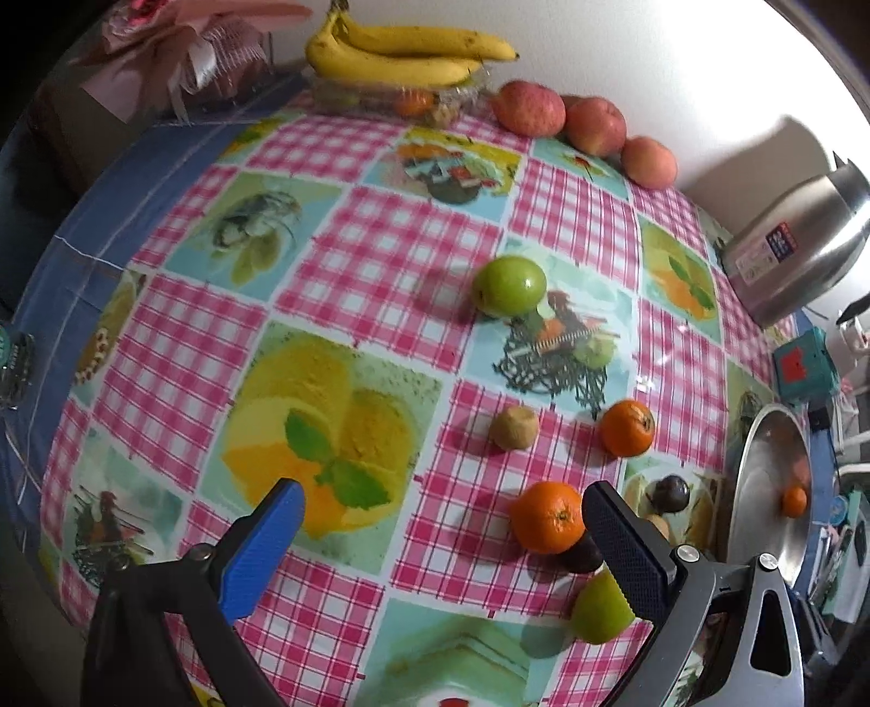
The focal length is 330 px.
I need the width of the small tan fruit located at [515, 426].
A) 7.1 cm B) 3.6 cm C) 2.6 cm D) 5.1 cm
C
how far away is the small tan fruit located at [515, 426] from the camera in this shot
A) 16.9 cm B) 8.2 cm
A
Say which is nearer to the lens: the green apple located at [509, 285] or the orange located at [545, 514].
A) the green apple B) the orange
B
